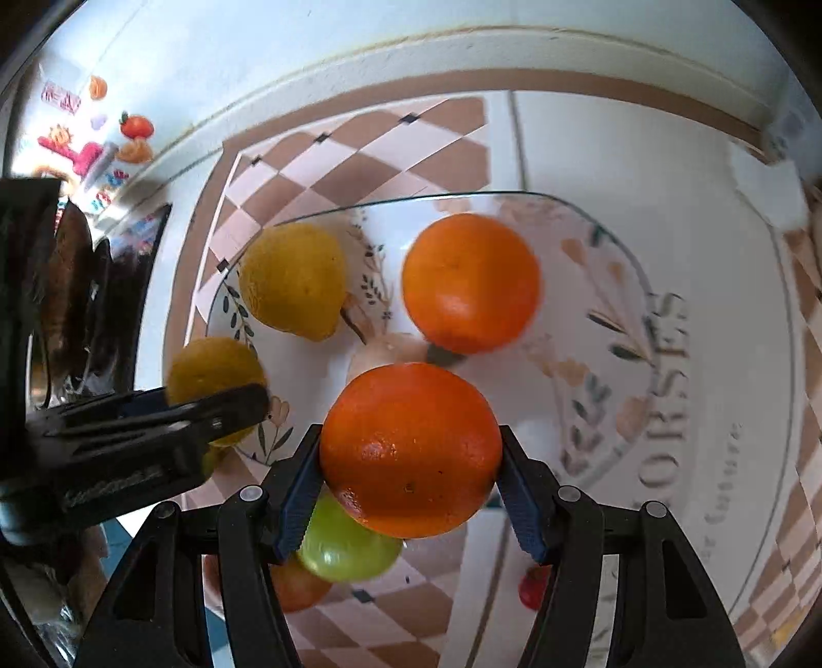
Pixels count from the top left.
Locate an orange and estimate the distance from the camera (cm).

column 470, row 283, 12 centimeters

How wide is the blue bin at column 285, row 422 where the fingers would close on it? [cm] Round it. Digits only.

not visible

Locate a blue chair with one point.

not in view

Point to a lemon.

column 292, row 280

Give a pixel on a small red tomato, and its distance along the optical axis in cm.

column 531, row 588, 12 centimeters

